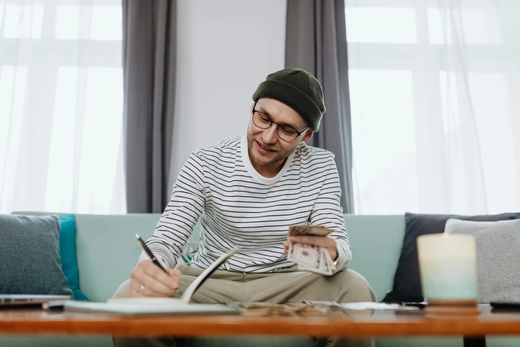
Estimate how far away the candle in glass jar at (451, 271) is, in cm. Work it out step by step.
Opposite edges: (447, 233), (447, 299)
Actual size ≈ 11.3 cm
Apparent size = 299 - 233 = 66 px
Focal length ≈ 490 px
Distance = focal length · actual size / apparent size = 490 · 11.3 / 66 = 83.9 cm
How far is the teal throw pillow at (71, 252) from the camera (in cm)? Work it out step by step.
Opposite edges: (63, 214), (77, 300)
Actual size ≈ 39.3 cm
Apparent size = √((77 - 63)² + (300 - 214)²) = 87 px
Distance = focal length · actual size / apparent size = 490 · 39.3 / 87 = 221.3 cm
